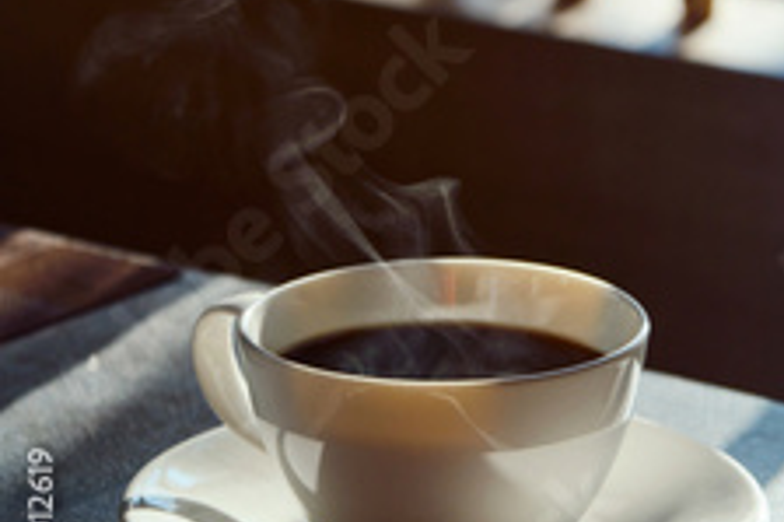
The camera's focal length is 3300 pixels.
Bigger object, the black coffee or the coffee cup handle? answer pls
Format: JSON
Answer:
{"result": "black coffee"}
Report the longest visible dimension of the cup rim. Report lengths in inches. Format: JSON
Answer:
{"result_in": 3.6}
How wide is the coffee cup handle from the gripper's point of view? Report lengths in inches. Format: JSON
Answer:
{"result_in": 0.4}
